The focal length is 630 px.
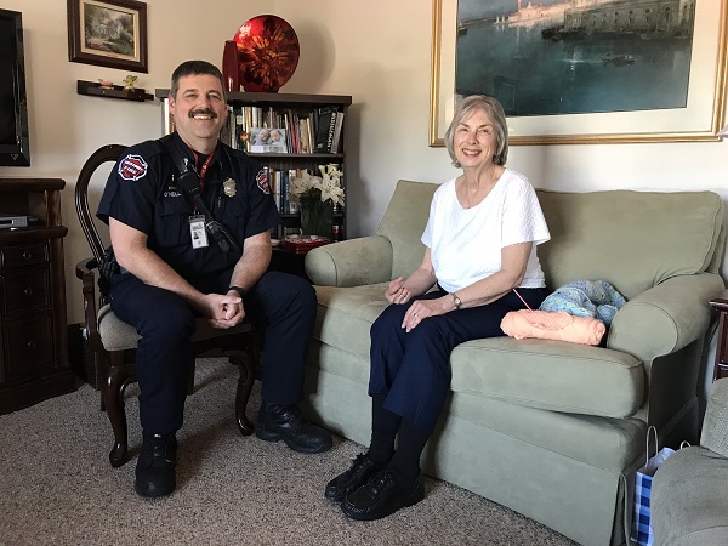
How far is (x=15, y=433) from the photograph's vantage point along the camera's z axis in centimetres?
217

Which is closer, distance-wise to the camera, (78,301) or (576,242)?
(576,242)

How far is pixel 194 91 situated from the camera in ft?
6.70

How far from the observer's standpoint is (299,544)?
5.15ft

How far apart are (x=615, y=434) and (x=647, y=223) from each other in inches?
33.3

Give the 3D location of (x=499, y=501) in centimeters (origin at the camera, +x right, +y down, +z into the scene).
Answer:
(37, 63, 173)

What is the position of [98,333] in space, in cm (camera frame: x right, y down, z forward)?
(-83, 19, 197)

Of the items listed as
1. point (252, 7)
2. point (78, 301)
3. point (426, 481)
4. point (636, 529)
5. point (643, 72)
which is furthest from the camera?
point (252, 7)

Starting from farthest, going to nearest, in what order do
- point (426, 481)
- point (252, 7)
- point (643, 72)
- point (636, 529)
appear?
point (252, 7) → point (643, 72) → point (426, 481) → point (636, 529)

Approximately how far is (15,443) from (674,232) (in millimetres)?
2248

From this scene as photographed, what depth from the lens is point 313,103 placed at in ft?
10.2

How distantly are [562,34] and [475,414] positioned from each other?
5.33 ft

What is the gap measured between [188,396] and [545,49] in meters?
2.03

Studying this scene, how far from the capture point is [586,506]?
1.55 metres

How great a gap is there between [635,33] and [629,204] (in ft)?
2.29

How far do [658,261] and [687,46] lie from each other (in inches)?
32.6

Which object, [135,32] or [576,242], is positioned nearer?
[576,242]

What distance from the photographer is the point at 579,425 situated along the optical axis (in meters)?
1.54

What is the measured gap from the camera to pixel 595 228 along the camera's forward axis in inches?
84.1

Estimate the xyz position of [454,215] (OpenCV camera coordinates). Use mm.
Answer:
(287, -183, 2002)

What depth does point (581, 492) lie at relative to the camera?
5.10 feet

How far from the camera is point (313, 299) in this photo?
6.82 ft

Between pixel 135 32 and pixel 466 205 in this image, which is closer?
pixel 466 205
